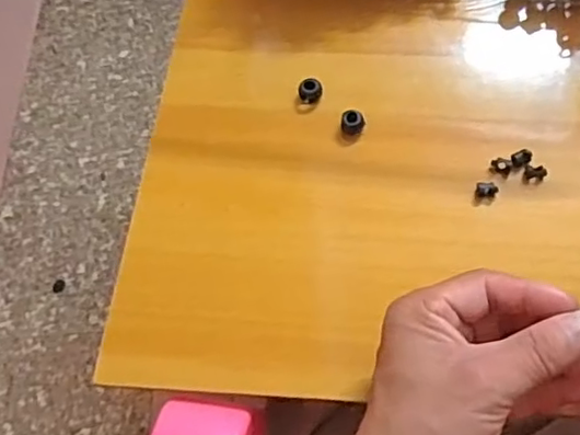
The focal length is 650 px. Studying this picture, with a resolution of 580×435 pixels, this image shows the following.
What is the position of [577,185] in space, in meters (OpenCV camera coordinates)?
(0.175, -0.019, 0.386)

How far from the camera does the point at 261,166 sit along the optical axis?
41.4 cm

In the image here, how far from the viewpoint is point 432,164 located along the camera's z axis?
40.0 centimetres

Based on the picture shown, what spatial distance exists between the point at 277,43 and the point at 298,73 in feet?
0.099

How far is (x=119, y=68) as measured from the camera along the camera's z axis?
1075 mm

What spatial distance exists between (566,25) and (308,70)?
0.629ft

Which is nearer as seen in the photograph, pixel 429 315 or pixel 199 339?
pixel 429 315

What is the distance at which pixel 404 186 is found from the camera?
1.304ft

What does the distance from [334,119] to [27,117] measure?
775 mm

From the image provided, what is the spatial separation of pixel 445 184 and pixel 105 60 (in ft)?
2.719

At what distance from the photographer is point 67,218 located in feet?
3.232

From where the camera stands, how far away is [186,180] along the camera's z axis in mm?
410

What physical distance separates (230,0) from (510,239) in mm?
252

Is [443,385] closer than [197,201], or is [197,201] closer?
[443,385]

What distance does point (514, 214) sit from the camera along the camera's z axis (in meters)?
0.384

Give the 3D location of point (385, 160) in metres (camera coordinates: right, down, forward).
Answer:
(0.060, -0.036, 0.405)

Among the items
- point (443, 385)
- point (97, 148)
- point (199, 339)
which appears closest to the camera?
point (443, 385)

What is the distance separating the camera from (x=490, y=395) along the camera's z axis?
277 mm

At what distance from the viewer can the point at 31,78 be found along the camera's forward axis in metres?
1.075

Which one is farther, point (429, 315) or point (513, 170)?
point (513, 170)

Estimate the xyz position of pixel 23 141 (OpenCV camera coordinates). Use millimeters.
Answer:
(-404, -121, 1037)

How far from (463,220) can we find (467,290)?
0.264ft

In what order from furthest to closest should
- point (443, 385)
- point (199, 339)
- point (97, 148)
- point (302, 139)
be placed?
point (97, 148)
point (302, 139)
point (199, 339)
point (443, 385)
